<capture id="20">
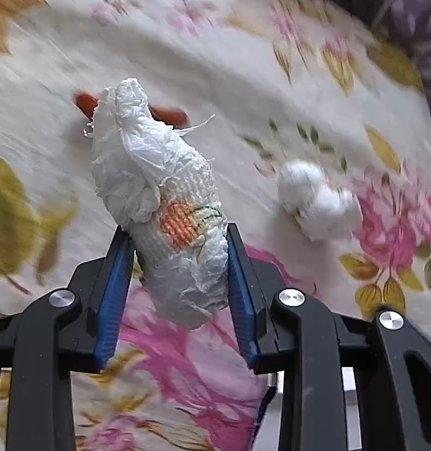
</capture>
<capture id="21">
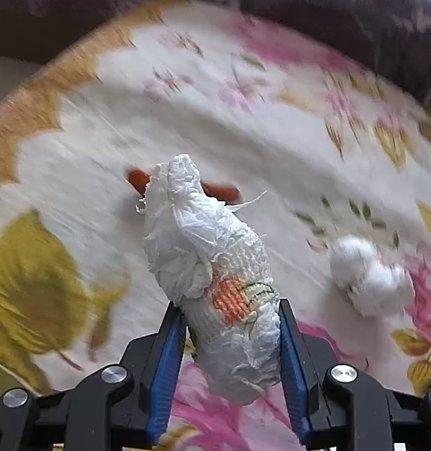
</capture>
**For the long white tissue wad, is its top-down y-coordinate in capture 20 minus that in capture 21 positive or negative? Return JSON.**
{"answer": "negative"}

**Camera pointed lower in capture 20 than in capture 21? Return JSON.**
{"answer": "yes"}

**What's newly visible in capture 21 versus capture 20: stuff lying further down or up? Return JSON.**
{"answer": "up"}

